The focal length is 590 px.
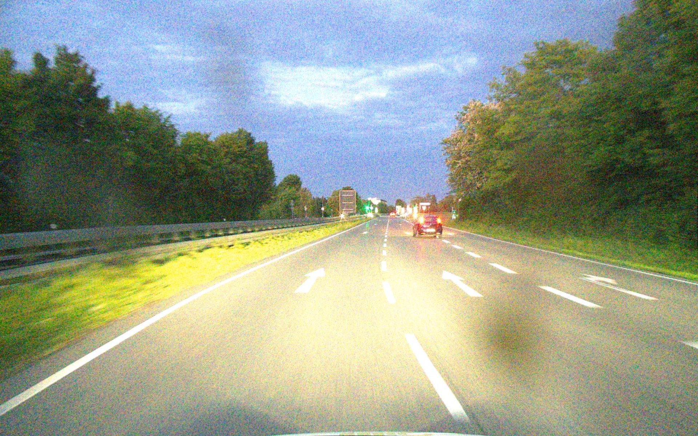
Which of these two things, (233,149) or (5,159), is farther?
(233,149)

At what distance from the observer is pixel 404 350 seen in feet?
21.9

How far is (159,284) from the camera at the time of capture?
10804 millimetres

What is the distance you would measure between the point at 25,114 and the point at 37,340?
2507 cm

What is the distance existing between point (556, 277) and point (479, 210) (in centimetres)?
5531

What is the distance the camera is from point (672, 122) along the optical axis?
1886 centimetres

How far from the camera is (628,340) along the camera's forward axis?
7326 mm

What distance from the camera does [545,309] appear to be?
31.9ft

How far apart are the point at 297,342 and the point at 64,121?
1212 inches

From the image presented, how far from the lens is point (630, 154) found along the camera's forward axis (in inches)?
1078

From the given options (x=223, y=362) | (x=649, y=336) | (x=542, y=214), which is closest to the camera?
(x=223, y=362)

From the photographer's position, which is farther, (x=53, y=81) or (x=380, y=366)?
(x=53, y=81)

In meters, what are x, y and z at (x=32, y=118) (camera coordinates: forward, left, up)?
(28.54, 15.67, 4.46)

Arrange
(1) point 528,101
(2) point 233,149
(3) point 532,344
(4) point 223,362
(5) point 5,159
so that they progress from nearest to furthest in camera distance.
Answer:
(4) point 223,362 → (3) point 532,344 → (5) point 5,159 → (1) point 528,101 → (2) point 233,149

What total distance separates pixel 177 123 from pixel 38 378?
1822 inches

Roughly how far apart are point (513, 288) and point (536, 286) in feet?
3.02

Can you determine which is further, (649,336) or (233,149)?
(233,149)

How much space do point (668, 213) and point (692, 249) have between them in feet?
12.0

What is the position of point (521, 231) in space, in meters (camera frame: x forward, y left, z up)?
(46.08, -13.08, -1.25)

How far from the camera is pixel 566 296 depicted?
11357 millimetres

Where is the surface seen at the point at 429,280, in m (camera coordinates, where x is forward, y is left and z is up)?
(13.76, -1.75, -1.48)

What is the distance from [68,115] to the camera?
32.8 meters

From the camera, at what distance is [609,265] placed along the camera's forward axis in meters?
18.4
